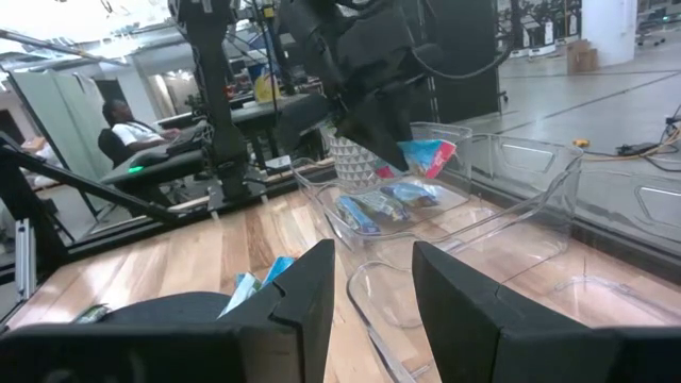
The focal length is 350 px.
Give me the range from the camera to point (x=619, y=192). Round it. About 0.44m.
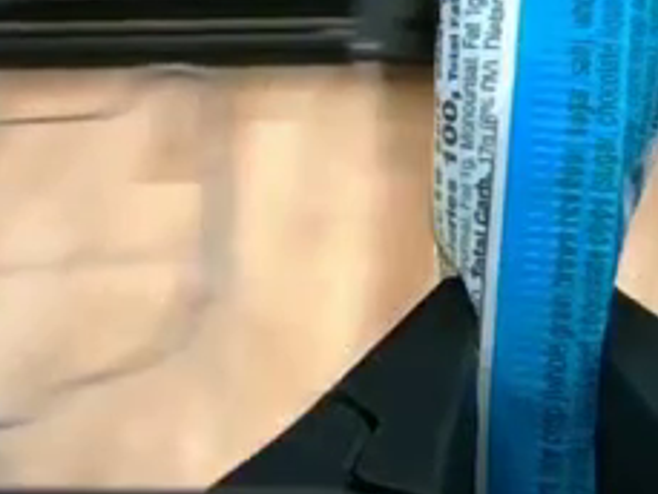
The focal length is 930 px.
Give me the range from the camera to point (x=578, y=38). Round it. About 0.08m.
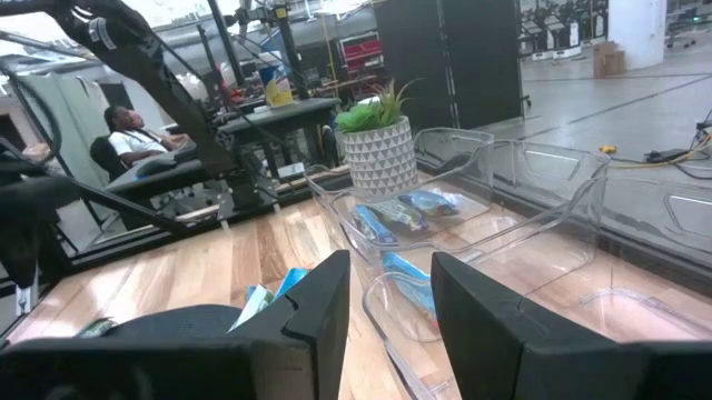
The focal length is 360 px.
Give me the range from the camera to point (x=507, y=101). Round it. About 4.59m.
